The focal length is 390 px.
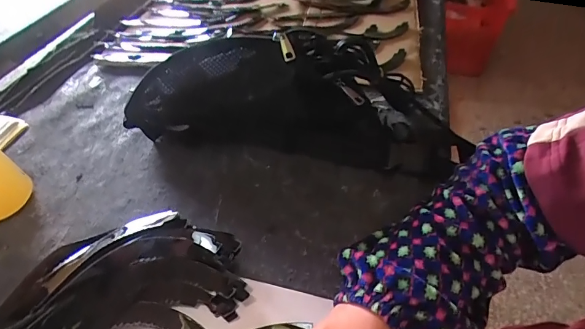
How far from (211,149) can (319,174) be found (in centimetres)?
13.1

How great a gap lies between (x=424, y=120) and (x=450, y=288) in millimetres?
224

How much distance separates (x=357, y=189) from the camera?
41.2 cm

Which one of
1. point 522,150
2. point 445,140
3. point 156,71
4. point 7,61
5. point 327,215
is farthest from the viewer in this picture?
point 7,61

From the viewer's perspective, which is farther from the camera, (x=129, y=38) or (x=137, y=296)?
(x=129, y=38)

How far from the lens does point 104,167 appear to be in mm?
444

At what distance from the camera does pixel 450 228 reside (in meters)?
0.304

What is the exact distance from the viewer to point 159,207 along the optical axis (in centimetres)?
39.7

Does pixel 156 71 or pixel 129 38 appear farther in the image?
pixel 129 38

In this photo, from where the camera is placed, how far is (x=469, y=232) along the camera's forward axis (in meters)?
0.299

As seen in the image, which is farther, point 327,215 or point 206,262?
point 327,215

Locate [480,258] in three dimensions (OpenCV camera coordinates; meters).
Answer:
(0.142, 0.071, 0.297)

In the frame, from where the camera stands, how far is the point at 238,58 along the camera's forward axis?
17.77 inches

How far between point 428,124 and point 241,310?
293 mm

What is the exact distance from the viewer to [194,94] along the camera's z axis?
1.577 ft

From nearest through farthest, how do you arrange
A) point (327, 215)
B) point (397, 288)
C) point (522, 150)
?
point (397, 288)
point (522, 150)
point (327, 215)

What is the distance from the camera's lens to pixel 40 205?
41.5 centimetres

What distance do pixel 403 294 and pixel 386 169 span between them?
171 millimetres

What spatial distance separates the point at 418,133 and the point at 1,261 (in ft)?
1.447

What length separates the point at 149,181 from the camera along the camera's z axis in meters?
0.424

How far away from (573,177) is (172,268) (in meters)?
0.305

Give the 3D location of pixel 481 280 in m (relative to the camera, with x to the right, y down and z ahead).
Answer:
(0.143, 0.088, 0.297)

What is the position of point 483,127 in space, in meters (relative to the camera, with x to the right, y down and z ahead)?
(0.845, -0.161, 1.736)
